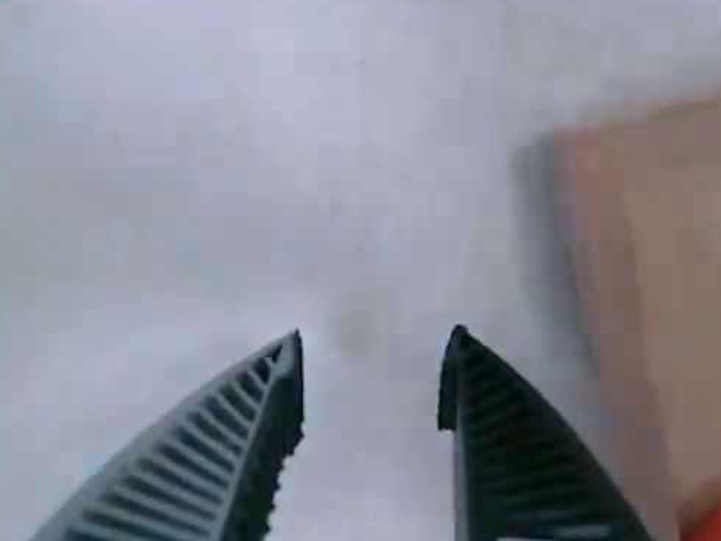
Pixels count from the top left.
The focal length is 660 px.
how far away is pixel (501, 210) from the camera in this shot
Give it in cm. Approximately 12.9 cm.
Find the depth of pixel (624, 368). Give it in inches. Approximately 5.6 in.
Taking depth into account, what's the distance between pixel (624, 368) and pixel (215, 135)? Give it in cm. Approximately 9.6 cm.
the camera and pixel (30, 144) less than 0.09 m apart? No.
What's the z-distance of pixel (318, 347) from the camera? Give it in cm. Approximately 14.0 cm.
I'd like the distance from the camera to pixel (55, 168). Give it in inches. Approximately 4.9 in.
